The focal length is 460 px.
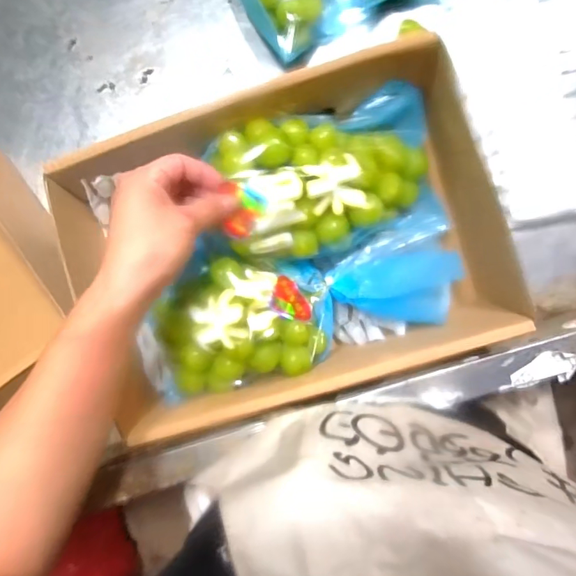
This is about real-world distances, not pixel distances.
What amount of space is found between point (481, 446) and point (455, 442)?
0.02 metres

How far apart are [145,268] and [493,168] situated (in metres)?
0.36

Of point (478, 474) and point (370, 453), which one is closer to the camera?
point (478, 474)

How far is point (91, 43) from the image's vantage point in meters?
0.50

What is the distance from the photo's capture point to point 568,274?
469 mm

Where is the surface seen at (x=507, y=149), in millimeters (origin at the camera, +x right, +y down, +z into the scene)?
(222, -141, 465)

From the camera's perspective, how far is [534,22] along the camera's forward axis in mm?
429

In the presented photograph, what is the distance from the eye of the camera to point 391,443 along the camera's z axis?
0.28 metres

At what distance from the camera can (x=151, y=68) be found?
49.4 centimetres

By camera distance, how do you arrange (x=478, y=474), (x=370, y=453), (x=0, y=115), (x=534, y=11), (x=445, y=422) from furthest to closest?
1. (x=0, y=115)
2. (x=534, y=11)
3. (x=445, y=422)
4. (x=370, y=453)
5. (x=478, y=474)

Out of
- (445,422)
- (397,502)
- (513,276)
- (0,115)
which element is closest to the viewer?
(397,502)

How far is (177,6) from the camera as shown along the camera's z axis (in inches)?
19.36

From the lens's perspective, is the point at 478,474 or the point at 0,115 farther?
the point at 0,115

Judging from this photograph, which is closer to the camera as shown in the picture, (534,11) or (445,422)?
(445,422)

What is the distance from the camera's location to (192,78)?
1.617 ft

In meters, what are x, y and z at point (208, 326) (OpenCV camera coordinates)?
(-0.065, 0.032, 0.375)

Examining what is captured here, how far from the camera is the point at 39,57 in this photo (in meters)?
0.49

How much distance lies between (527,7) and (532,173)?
0.499 feet

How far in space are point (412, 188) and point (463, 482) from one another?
265 millimetres

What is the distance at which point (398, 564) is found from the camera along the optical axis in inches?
6.84

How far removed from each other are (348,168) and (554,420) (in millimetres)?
349

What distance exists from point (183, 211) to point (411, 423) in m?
0.21

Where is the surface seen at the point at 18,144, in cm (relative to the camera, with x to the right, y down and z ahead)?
(-29.0, -15.5, 49.4)
